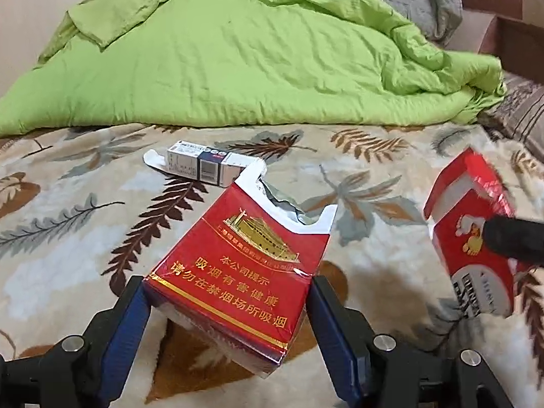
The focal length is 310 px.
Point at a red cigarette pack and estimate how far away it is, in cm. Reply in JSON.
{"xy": [239, 264], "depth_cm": 11.8}
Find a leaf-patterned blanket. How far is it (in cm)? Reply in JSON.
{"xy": [29, 228], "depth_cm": 30.0}
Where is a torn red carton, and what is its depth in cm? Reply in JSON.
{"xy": [471, 239], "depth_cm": 12.6}
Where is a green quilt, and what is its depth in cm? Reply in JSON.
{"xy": [231, 57], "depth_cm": 58.9}
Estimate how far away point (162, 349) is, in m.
0.179
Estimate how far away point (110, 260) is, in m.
0.254
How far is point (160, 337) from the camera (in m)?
0.187
